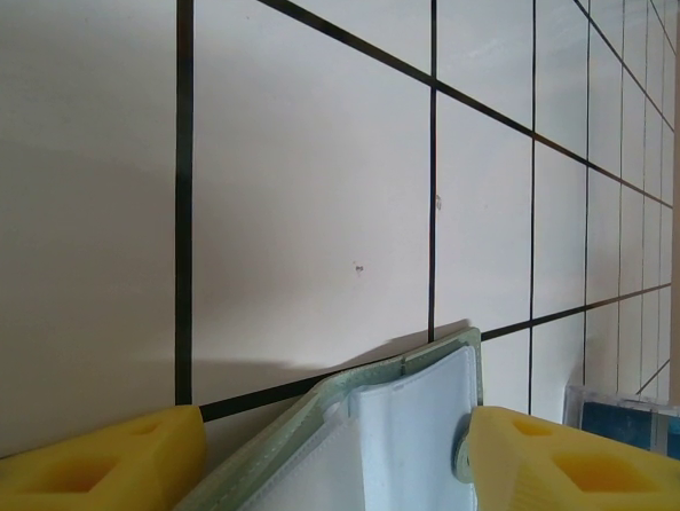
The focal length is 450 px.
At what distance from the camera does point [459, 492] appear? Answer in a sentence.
Point [459, 492] has a depth from the camera of 0.165 m.

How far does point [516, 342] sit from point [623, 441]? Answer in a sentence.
Going straight from point [623, 441] to point [516, 342] covers 0.107 m.

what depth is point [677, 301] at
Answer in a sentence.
From the viewpoint of this photo, point [677, 301] is 0.631 m away.

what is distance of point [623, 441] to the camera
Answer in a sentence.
As far as I can tell, point [623, 441] is 0.264 m from the camera.

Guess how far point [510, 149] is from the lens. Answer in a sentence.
The range from the camera to point [510, 149] is 0.220 m.

